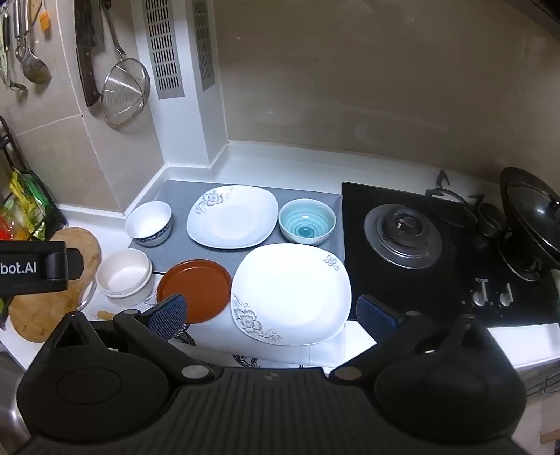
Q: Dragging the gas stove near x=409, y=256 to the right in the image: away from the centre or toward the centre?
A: away from the centre
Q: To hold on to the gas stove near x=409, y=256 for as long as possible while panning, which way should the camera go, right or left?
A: right
